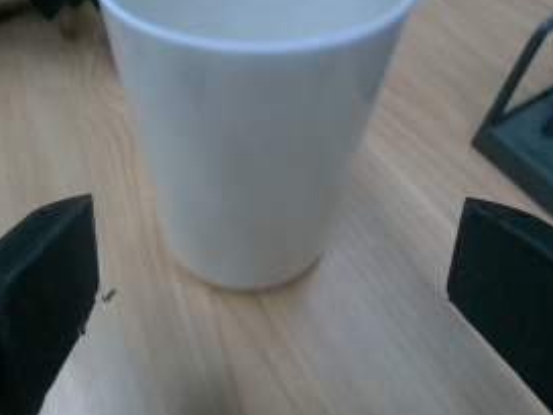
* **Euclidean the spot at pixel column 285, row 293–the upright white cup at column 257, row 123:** 8.5 cm
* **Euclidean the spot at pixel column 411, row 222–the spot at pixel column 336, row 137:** 9.4 cm
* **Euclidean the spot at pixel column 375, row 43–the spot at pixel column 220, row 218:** 6.2 cm
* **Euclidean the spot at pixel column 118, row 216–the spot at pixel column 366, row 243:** 10.1 cm
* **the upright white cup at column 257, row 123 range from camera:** 9.3 cm
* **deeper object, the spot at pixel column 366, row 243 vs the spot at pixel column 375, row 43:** the spot at pixel column 366, row 243
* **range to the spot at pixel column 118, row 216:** 17.7 cm
